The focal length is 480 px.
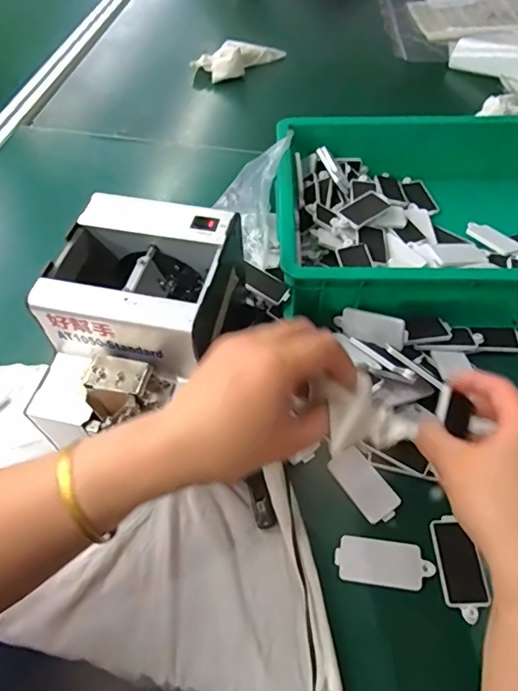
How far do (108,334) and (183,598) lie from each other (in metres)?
0.205

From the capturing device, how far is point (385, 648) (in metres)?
0.348

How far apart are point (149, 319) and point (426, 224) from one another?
365 millimetres

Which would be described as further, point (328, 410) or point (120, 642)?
point (120, 642)

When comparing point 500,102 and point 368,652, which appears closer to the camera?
point 368,652

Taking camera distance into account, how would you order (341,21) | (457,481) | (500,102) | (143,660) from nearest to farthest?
(457,481), (143,660), (500,102), (341,21)

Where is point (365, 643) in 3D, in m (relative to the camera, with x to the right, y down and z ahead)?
(0.077, 0.216, 0.349)

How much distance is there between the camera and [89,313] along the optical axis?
1.109 feet

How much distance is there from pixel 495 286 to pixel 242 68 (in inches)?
22.19

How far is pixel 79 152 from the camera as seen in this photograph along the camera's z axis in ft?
2.215

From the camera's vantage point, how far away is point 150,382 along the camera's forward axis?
1.185ft

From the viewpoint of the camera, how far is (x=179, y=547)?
1.252 ft

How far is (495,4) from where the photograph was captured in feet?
2.789

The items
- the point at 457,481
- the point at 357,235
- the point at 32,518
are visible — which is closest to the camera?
the point at 32,518

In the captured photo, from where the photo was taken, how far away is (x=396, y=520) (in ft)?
1.270

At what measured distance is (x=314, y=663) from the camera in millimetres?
329

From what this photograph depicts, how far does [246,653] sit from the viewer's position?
1.104ft

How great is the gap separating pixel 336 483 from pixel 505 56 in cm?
68.4

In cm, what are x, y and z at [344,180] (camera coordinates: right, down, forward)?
(9.7, -18.8, 54.7)

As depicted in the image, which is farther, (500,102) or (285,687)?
(500,102)

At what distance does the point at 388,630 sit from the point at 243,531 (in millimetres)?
127

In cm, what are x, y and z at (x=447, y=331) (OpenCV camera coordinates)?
(18.1, -1.4, 46.2)

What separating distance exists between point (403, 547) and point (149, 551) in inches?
7.80
